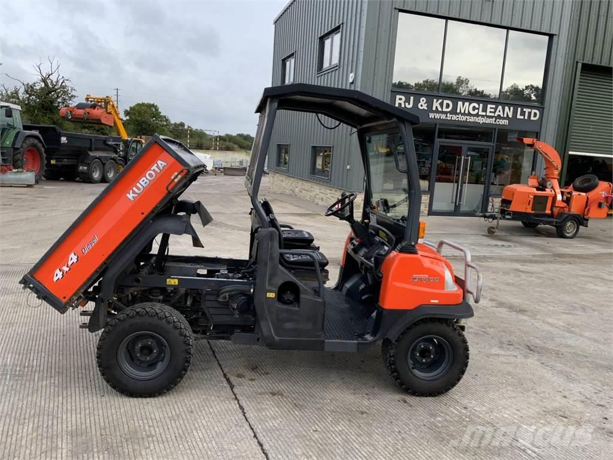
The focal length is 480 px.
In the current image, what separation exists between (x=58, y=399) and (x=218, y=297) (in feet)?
4.15

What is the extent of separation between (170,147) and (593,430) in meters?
3.54

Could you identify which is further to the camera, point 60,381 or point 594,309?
point 594,309

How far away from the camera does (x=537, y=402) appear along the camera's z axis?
12.2 feet

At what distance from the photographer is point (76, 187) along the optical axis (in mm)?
17297

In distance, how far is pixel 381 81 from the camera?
13516mm

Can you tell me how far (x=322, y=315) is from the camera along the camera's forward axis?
3451 mm

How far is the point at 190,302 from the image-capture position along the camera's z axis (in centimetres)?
366

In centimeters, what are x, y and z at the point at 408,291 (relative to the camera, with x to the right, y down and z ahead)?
(75, 45, 352)

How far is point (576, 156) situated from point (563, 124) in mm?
1548

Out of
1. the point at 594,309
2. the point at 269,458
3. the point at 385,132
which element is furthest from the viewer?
the point at 594,309

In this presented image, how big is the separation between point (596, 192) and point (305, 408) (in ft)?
37.6

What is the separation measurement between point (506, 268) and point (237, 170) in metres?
27.1

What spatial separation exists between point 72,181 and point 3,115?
4304mm

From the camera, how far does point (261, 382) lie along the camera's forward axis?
373 centimetres

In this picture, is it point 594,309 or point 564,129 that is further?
point 564,129

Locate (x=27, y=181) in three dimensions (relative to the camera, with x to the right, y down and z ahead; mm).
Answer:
(-9409, -1647, 16156)

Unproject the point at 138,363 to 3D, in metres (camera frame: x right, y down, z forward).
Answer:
(-1.20, 0.95, 3.41)

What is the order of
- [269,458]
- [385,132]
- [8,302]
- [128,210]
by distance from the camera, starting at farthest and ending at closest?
[8,302], [385,132], [128,210], [269,458]

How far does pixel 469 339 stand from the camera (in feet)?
16.2

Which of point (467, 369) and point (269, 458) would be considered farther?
point (467, 369)

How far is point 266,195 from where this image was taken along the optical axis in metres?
20.0

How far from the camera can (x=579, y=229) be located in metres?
13.0
